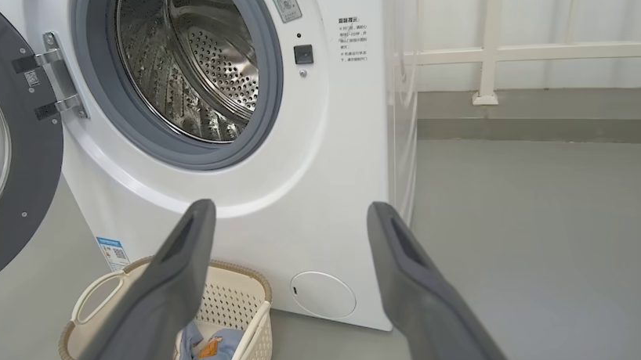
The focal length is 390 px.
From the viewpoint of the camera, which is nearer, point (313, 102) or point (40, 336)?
point (313, 102)

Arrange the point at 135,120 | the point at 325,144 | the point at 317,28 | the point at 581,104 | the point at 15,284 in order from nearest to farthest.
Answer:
the point at 317,28 → the point at 325,144 → the point at 135,120 → the point at 15,284 → the point at 581,104

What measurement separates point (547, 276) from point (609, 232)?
0.197 m

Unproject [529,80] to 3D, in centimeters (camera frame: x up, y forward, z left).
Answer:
(32.4, 130.4, -66.7)

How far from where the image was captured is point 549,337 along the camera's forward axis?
0.636 m

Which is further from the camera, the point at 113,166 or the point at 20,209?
the point at 113,166

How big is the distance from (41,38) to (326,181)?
0.474 metres

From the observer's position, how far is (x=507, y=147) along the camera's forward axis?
3.846 ft

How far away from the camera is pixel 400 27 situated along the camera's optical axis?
498mm

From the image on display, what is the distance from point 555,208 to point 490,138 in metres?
0.357

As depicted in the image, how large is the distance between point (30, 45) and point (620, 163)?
1.288 m

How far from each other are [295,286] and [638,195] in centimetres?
79.4

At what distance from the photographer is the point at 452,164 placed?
111.2 cm

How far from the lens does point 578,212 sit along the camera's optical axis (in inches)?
34.95

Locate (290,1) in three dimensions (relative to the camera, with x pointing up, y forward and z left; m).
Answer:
(0.195, 0.411, 0.033)

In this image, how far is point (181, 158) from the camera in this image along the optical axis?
58.6cm

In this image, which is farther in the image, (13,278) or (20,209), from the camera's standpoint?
(13,278)

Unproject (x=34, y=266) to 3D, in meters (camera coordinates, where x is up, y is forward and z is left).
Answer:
(-0.214, 0.893, 0.695)

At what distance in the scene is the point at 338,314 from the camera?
64.5 cm

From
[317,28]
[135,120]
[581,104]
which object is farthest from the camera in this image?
[581,104]

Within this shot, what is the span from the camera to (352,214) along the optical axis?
527 millimetres

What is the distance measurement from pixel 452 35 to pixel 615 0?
0.408 meters

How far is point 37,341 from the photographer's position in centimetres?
70.0
